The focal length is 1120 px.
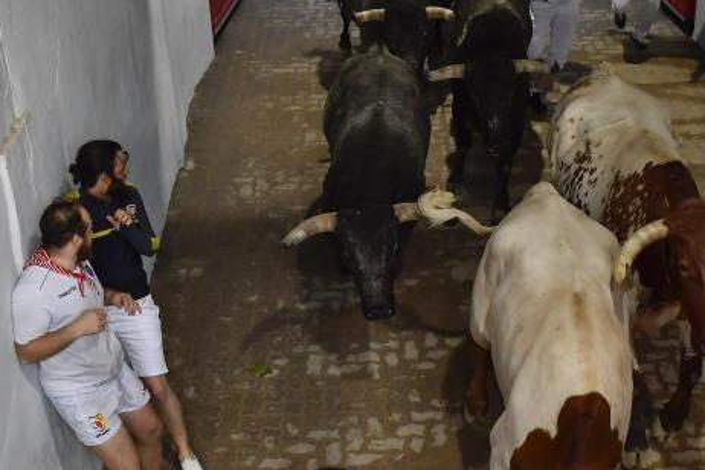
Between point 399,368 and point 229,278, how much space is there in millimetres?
1759

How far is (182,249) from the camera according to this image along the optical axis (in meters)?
9.18

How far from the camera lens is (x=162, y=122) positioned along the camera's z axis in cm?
971

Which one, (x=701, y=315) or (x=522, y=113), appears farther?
(x=522, y=113)

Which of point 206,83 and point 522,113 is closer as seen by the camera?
point 522,113

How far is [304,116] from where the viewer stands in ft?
37.7

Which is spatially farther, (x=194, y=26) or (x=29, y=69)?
(x=194, y=26)

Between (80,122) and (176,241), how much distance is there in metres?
2.48

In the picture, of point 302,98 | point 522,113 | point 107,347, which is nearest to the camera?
point 107,347

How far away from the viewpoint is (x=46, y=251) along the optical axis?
5571 mm

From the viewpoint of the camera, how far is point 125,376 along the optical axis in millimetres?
6158

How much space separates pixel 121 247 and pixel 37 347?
3.12 ft

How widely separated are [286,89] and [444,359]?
5.19m

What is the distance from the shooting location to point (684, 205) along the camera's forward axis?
607 cm

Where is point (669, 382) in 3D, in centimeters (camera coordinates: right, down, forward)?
(213, 99, 741)

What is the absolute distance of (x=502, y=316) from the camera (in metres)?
6.32

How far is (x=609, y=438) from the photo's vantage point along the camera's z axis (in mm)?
5213

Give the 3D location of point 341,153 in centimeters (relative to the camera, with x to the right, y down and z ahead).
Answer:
(-8, -61, 847)

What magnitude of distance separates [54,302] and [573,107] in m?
4.48

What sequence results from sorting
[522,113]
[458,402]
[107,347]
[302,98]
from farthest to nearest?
[302,98]
[522,113]
[458,402]
[107,347]

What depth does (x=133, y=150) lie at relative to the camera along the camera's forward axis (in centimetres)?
843

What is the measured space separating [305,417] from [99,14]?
118 inches

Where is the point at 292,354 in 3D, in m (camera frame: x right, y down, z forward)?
(-0.42, 0.84, 7.88)
